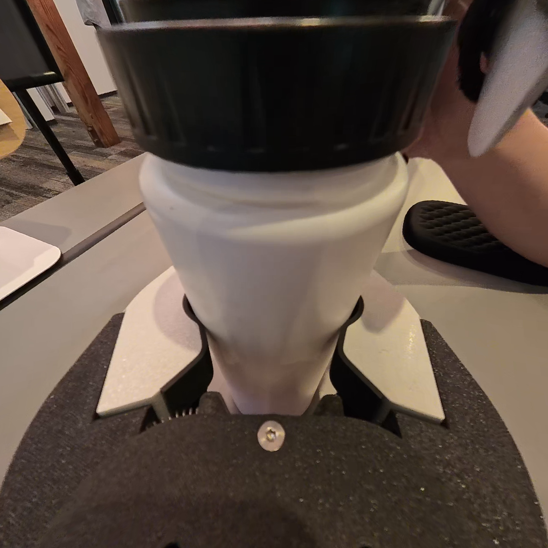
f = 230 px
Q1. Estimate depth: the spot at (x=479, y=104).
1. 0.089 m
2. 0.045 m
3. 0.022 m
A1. 1. 0.089 m

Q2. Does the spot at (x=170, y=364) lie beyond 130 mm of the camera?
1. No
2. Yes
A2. 1. No

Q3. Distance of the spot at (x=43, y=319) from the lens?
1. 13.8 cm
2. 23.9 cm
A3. 2. 23.9 cm

